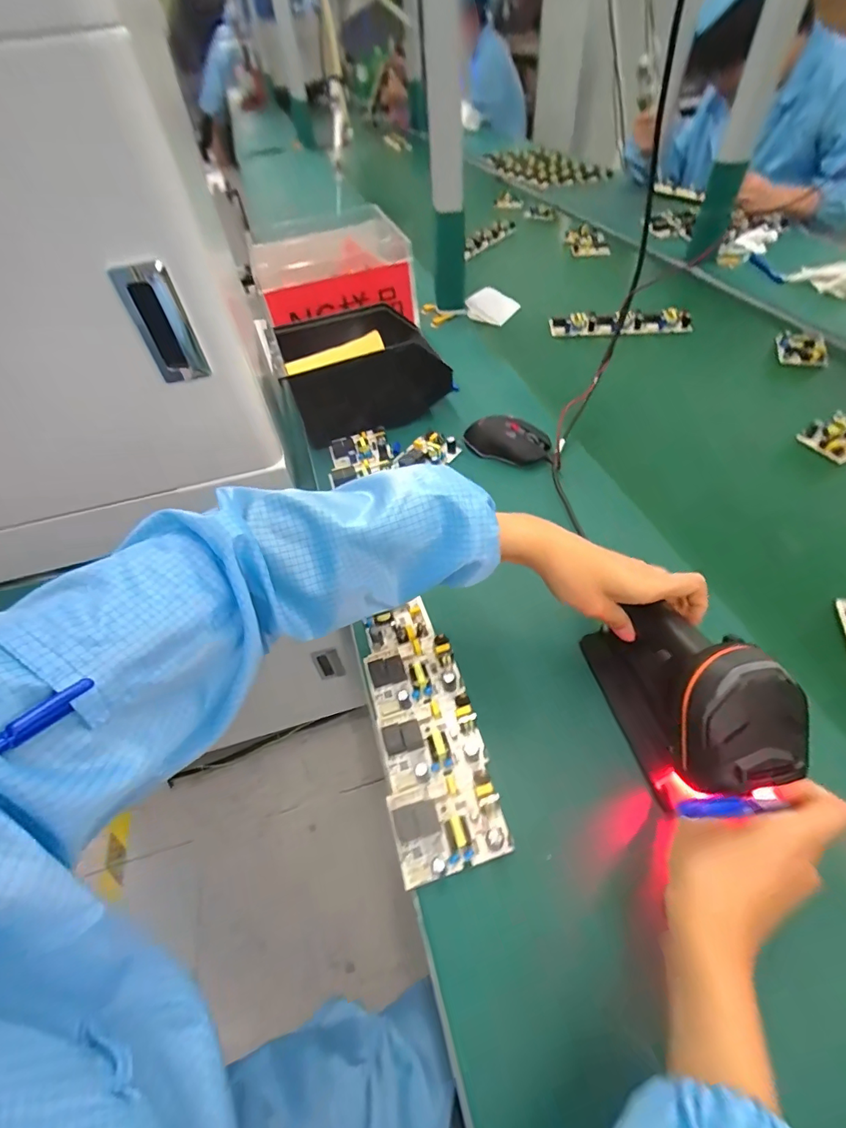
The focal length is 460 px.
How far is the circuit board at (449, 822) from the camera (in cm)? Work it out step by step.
Edge pixels: (395, 843), (500, 804)
Real size ≈ 8.2 cm
Apparent size = √((500 − 395)² + (843 − 804)²) = 112 px
Depth = focal length × real size / apparent size = 460 × 8.2 / 112 = 33.7 cm
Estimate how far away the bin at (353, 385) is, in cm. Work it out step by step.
Edge pixels: (298, 411), (451, 368)
Real size ≈ 22.9 cm
Apparent size = √((451 − 298)² + (411 − 368)²) = 159 px
Depth = focal length × real size / apparent size = 460 × 22.9 / 159 = 66.3 cm
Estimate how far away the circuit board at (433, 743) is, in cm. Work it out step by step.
Edge pixels: (383, 758), (479, 733)
Real size ≈ 8.1 cm
Apparent size = √((479 − 383)² + (758 − 733)²) = 99 px
Depth = focal length × real size / apparent size = 460 × 8.1 / 99 = 37.6 cm
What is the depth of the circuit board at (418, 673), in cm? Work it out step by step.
Edge pixels: (368, 678), (461, 678)
Real size ≈ 8.4 cm
Apparent size = 461 − 368 = 93 px
Depth = focal length × real size / apparent size = 460 × 8.4 / 93 = 41.5 cm
